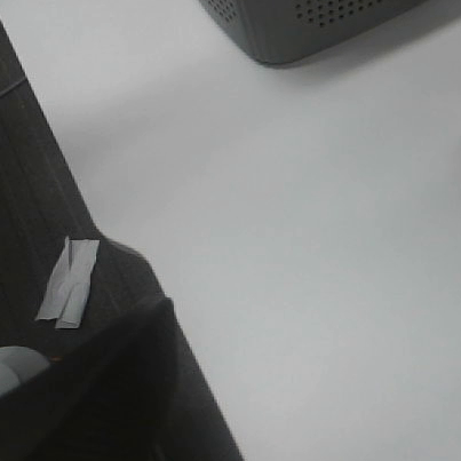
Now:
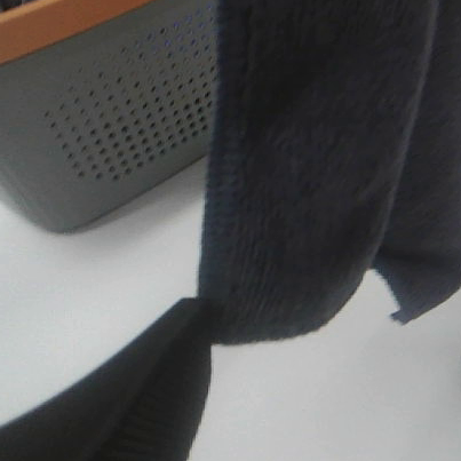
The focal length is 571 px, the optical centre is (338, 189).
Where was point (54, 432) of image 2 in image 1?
on the gripper
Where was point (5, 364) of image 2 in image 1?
[229, 153]
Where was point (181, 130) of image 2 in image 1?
out of view
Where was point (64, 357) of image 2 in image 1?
[272, 156]
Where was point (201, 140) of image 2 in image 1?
[393, 2]
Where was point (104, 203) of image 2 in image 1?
[308, 45]
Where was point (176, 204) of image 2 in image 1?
[363, 57]
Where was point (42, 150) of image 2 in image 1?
out of view
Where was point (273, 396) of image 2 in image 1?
[429, 215]
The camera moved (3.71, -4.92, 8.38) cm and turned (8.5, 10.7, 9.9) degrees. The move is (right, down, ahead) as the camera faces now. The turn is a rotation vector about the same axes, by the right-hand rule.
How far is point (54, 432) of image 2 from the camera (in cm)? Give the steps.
Match in image 1: it moves with the camera, so can't triangulate
Estimated depth ≈ 7.0 cm
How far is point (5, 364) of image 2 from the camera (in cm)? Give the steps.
Match in image 1: (229, 153)
Lens distortion: small
Without the rotation = (229, 153) rotated by (-8.5, -10.7, -9.9) degrees = (115, 268)
Shift in x = 115 − 5 = 110 px
Pixels from centre = 115 − 338 = -223 px
Depth = (focal length × move right − pixels from centre × move ahead) ÷ shift = (571 × 3.71 − (-223) × 8.38) ÷ 110 = (2118.41 − (-1868.74)) ÷ 110 = 3987.15 ÷ 110 = 36.2 cm
